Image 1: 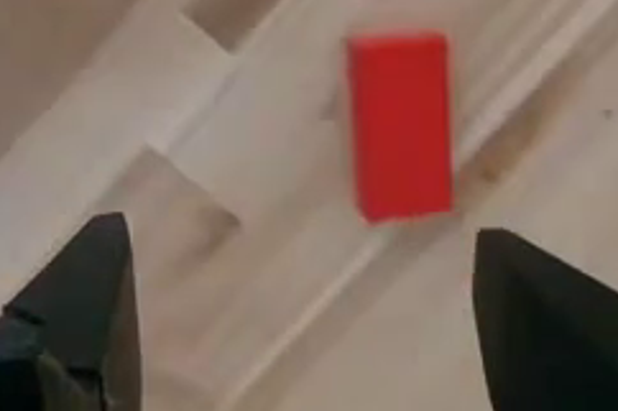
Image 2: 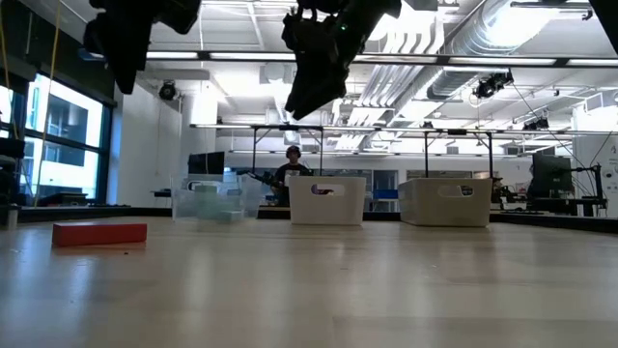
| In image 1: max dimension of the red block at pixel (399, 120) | 6 cm. |
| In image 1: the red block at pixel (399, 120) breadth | 3 cm. |
